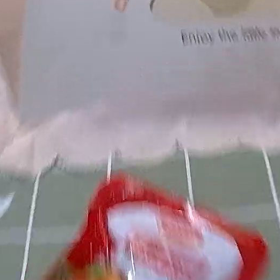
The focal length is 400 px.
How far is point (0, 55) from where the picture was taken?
335 mm

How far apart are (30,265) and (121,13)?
0.157 m

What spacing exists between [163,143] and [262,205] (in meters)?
0.071

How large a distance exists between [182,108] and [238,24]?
2.48 inches

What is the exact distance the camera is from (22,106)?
0.268m

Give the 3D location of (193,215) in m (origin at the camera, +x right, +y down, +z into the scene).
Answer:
(0.025, 0.035, 0.183)

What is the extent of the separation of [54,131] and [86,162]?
1.32 inches

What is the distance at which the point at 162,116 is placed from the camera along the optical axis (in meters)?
0.249

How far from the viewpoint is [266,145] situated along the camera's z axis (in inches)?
8.93

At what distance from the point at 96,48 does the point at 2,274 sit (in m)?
0.147

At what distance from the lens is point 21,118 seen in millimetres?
271

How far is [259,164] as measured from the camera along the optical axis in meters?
0.219

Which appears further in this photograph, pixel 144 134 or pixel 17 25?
pixel 17 25

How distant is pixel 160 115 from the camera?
0.249m

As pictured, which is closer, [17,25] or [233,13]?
[233,13]

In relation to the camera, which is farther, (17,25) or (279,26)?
(17,25)

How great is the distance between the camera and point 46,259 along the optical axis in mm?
206

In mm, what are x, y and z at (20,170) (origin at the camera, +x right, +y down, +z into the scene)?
(-77, 18, 251)

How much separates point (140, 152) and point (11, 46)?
7.04 inches

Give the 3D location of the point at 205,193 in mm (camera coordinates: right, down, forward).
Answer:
(36, 28, 214)

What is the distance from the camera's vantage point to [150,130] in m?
0.247
